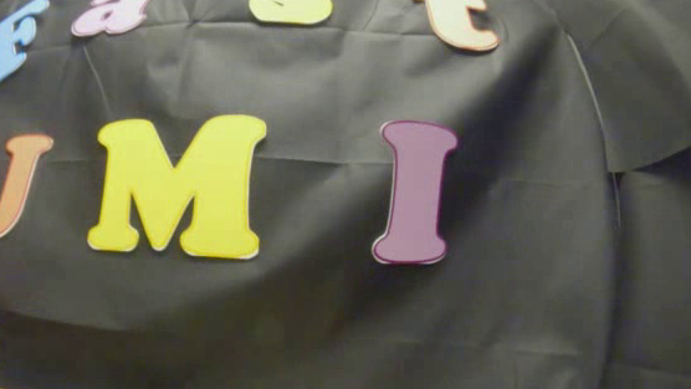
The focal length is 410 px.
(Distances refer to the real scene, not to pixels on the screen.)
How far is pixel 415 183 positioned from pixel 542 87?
1.529 ft

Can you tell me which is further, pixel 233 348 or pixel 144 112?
pixel 144 112

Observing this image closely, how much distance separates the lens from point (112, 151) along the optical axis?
71.6 centimetres

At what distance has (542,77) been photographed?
0.86m

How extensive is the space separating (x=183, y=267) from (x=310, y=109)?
0.43m

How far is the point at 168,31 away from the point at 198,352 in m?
0.83

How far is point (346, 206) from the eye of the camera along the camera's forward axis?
726 mm

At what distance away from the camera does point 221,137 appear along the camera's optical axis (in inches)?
29.52

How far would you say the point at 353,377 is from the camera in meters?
0.67

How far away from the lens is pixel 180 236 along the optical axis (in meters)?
0.68

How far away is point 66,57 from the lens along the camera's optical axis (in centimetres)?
75.8

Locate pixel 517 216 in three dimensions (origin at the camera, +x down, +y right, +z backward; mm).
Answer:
(32, 351, -751)

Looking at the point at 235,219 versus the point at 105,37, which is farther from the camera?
the point at 105,37

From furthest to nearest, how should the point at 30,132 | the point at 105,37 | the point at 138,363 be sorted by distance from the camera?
the point at 105,37, the point at 30,132, the point at 138,363

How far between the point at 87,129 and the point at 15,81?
32.0 centimetres

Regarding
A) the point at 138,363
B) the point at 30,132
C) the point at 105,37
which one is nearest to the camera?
the point at 138,363

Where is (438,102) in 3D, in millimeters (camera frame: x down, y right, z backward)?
(-226, 202, -811)

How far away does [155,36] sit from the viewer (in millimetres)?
808

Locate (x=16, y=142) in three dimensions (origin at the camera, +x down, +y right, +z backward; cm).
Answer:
(-18.9, -71.7, -66.9)

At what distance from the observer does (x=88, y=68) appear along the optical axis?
2.490 feet

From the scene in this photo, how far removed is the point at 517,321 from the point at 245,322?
522 millimetres

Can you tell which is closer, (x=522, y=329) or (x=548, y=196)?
(x=522, y=329)

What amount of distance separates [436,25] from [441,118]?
303 mm
